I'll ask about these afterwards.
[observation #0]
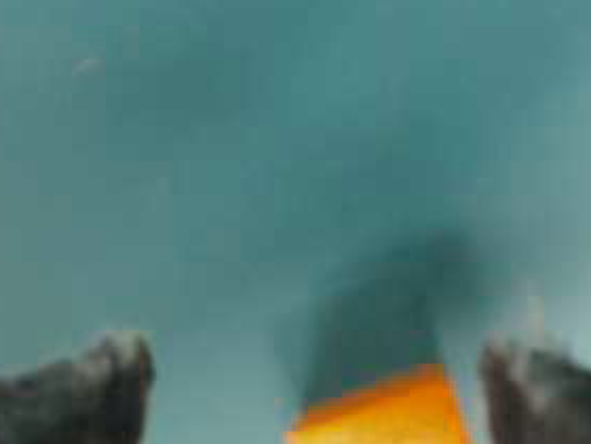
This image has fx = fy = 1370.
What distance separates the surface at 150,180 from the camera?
Approx. 22.9 centimeters
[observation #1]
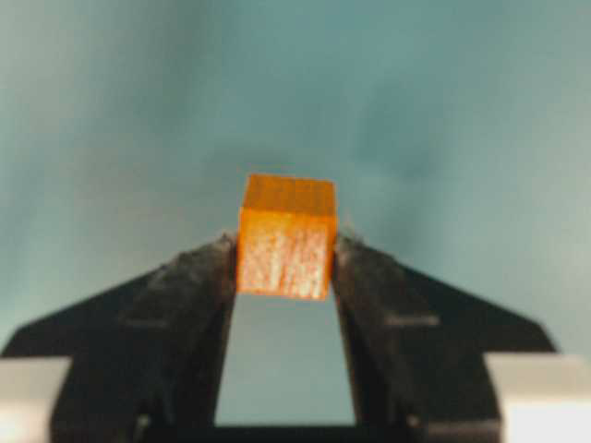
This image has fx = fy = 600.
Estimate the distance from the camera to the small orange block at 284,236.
Approx. 14.2 centimeters
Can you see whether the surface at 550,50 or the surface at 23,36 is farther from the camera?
The surface at 23,36
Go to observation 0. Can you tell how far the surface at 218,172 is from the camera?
Approx. 22.8 centimeters
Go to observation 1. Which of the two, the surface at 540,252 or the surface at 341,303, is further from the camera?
The surface at 540,252
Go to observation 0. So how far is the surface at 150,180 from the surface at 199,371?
Approx. 3.3 centimeters
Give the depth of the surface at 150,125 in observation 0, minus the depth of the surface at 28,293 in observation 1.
-5.0 centimeters
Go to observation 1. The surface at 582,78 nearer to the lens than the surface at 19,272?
Yep
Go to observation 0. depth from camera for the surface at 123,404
Approx. 14.1 centimeters
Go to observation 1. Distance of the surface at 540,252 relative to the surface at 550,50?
Approx. 6.6 centimeters
